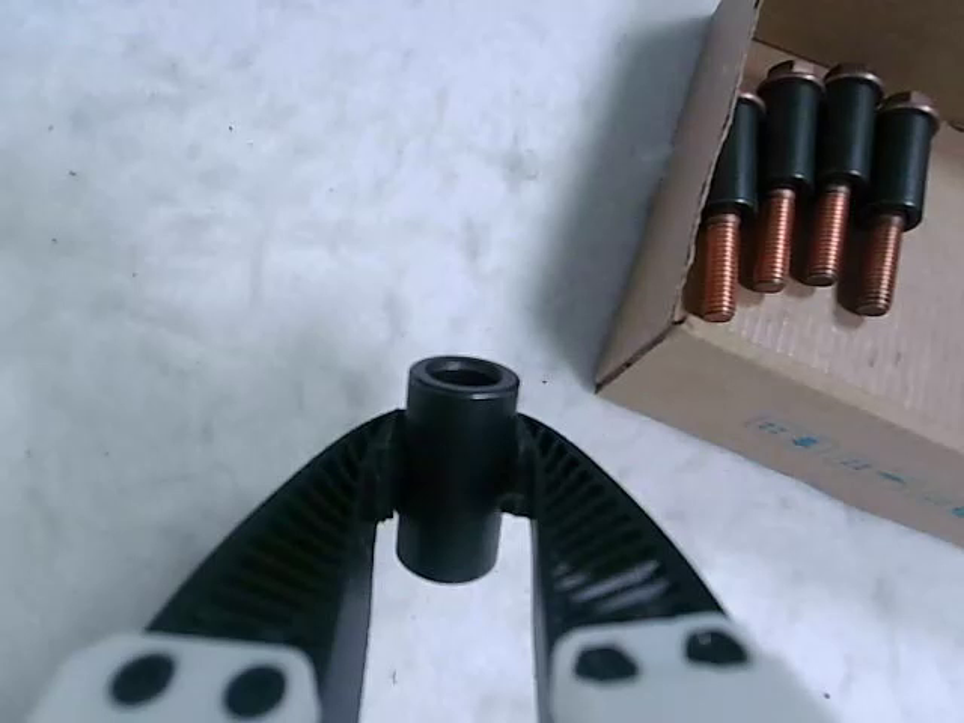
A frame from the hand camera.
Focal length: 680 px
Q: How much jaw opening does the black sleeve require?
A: Approx. 2.1 centimetres
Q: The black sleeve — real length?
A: Approx. 4.2 centimetres
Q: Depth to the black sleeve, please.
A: Approx. 12.0 centimetres
